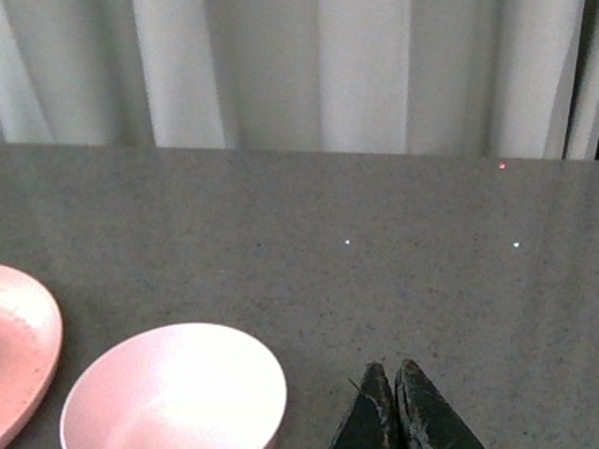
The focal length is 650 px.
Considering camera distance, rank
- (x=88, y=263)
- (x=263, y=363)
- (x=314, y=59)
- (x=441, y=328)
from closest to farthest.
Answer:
(x=263, y=363), (x=441, y=328), (x=88, y=263), (x=314, y=59)

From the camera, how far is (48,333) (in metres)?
0.464

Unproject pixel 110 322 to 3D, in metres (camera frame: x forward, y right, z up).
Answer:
(0.498, -0.142, -0.074)

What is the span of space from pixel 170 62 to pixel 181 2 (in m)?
0.068

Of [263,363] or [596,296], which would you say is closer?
[263,363]

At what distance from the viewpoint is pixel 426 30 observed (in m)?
0.645

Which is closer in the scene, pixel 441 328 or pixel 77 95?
pixel 441 328

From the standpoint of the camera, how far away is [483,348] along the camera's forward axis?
451 millimetres

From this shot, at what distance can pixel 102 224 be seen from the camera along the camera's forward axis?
0.625 m

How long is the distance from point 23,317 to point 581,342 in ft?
1.337

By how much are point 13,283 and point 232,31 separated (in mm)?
349

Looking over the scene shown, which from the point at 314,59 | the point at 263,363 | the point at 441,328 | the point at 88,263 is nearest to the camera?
the point at 263,363

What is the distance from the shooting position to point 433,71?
2.195 ft

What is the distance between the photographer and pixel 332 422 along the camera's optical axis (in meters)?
0.402

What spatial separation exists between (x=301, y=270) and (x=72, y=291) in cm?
18.5

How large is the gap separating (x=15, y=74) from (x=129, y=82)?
0.122 metres

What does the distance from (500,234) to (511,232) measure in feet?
0.038

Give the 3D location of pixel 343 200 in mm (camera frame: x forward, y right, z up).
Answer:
(650, 45, 24)

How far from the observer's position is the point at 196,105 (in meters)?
0.730

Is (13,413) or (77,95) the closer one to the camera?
(13,413)

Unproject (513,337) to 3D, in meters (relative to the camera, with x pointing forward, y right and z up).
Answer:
(0.460, 0.155, -0.082)

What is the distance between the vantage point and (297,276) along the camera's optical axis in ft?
1.760

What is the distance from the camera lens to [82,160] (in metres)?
0.755
